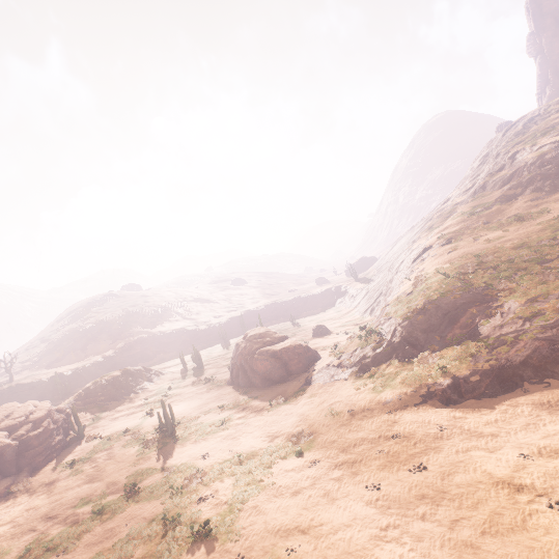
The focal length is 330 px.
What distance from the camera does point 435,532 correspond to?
1095 cm

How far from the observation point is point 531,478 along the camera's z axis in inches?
468

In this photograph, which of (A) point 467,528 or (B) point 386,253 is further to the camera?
(B) point 386,253

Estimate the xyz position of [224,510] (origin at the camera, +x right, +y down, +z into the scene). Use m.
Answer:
(-2.58, 11.03, 15.65)

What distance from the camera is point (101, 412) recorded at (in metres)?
40.9

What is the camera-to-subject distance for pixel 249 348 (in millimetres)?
34634

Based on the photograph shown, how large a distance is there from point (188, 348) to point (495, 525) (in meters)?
66.8

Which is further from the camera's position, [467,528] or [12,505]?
[12,505]

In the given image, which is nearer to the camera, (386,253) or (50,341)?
(386,253)

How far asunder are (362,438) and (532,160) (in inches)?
1715

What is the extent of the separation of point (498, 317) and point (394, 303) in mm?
8922

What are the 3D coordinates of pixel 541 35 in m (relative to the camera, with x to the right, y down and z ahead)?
(62.48, -57.73, 77.55)

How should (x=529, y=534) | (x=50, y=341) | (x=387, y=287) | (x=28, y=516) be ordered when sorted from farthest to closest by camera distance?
1. (x=50, y=341)
2. (x=387, y=287)
3. (x=28, y=516)
4. (x=529, y=534)

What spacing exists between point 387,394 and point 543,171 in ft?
121

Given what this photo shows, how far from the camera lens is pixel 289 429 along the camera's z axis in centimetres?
2136

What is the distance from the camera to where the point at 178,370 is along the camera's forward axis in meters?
52.6

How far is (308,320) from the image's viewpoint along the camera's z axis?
65255 millimetres

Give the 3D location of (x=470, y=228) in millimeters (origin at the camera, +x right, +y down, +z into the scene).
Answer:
(21561, -5636, 36632)

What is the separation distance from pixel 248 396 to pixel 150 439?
340 inches

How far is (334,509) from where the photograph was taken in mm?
13461

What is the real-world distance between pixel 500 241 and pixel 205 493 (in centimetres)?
3157

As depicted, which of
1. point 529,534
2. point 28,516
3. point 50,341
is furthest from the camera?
point 50,341

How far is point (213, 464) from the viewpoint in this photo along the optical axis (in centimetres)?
2036
